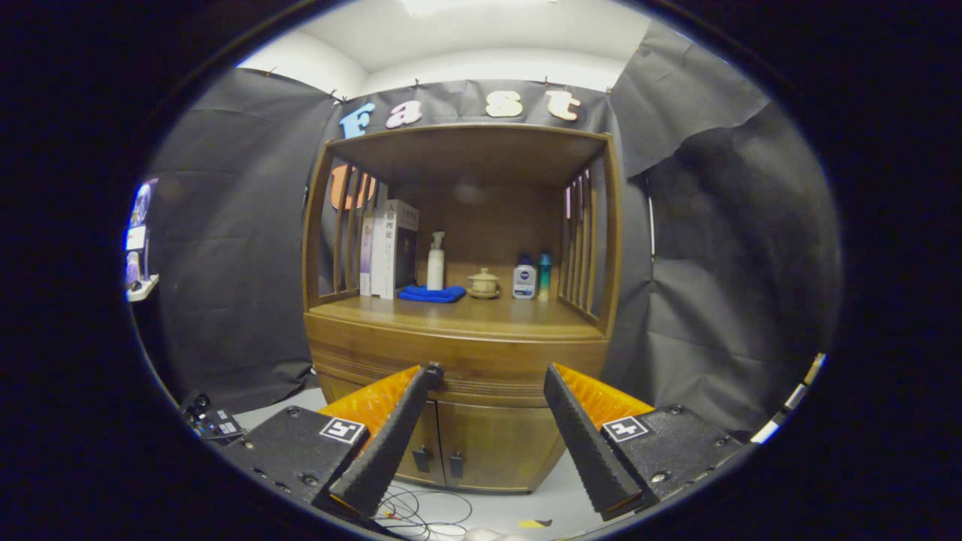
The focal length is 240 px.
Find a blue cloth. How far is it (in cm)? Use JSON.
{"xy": [415, 291], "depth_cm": 63.8}
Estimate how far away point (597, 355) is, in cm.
33.2
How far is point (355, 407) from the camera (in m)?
0.082
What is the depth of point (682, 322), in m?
0.642
